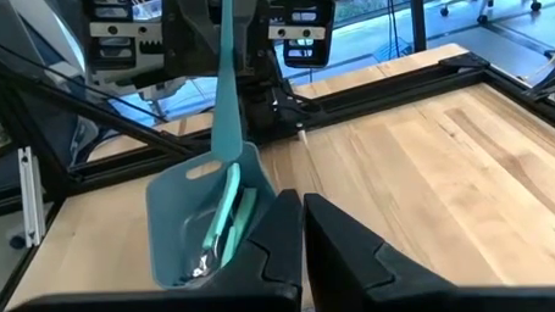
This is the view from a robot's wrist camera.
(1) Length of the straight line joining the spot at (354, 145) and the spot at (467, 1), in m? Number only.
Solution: 3.46
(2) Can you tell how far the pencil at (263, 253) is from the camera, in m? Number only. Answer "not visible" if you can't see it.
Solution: not visible
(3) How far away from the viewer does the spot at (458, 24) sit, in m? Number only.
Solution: 3.09
